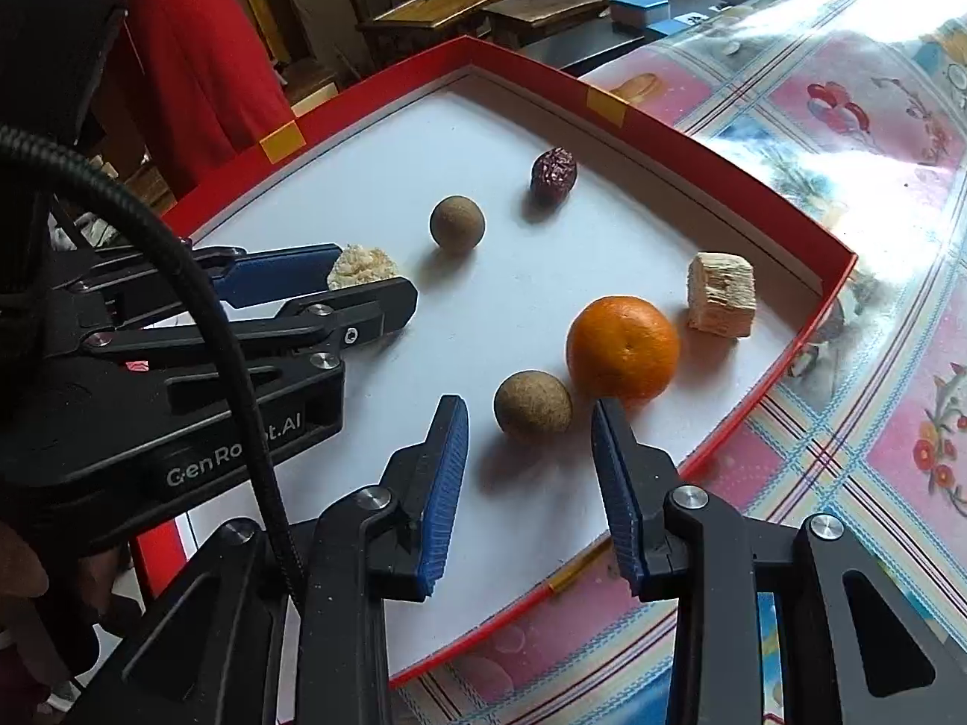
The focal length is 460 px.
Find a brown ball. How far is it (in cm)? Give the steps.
Pixel: (533, 406)
Opposite edges: (494, 404), (571, 404)
Apparent span = 571 - 494 = 77 px
Physical span ~ 2.2 cm
Depth = focal length * physical span / apparent span = 460 * 2.2 / 77 = 13.1 cm
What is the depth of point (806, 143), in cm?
21.5
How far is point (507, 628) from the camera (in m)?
0.112
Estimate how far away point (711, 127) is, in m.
0.229
